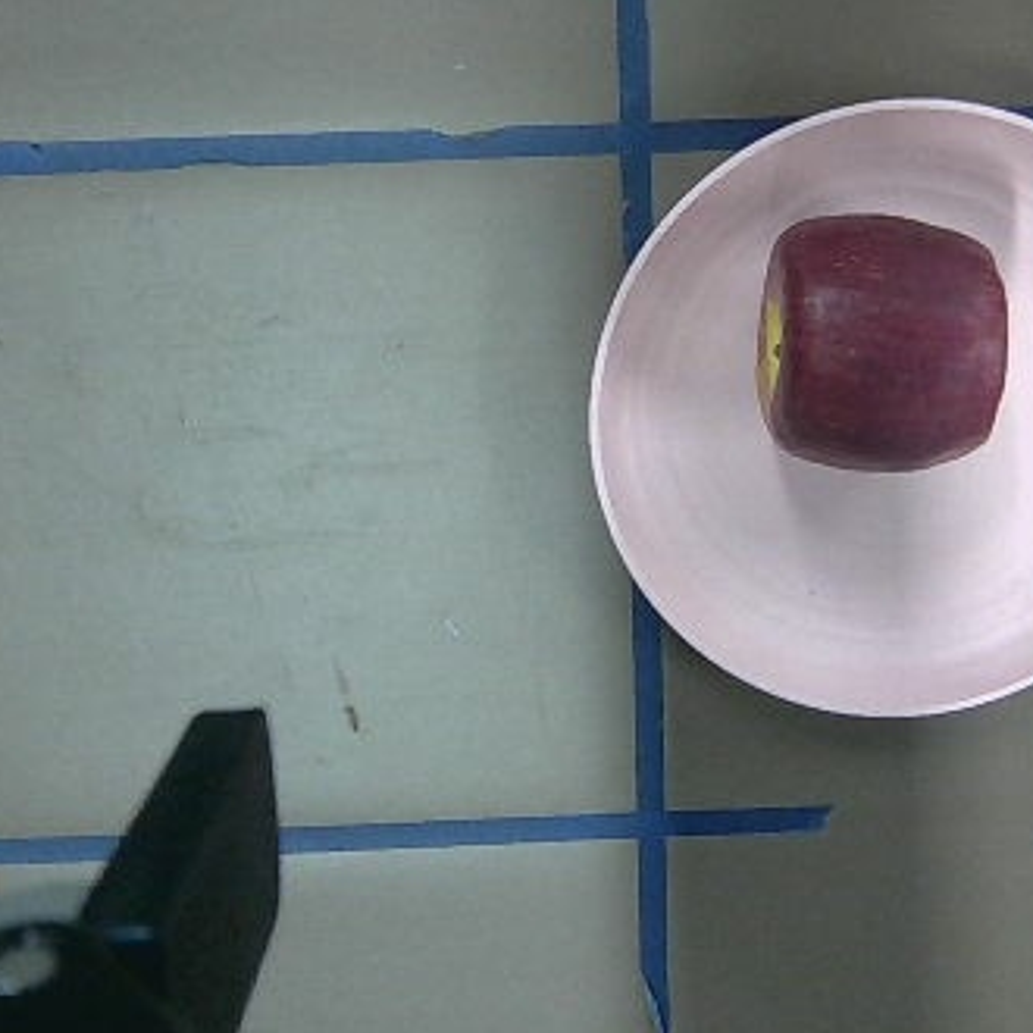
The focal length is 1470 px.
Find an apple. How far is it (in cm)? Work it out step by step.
Pixel: (881, 308)
Edges: (882, 214), (882, 471)
Size in the image = 471 - 214 = 257 px
Actual size ≈ 7.3 cm
Distance from the camera = focal length × actual size / size in the image = 1470 × 7.3 / 257 = 41.8 cm
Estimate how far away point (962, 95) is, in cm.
46.2
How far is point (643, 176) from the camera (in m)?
0.465
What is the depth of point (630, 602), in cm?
49.4
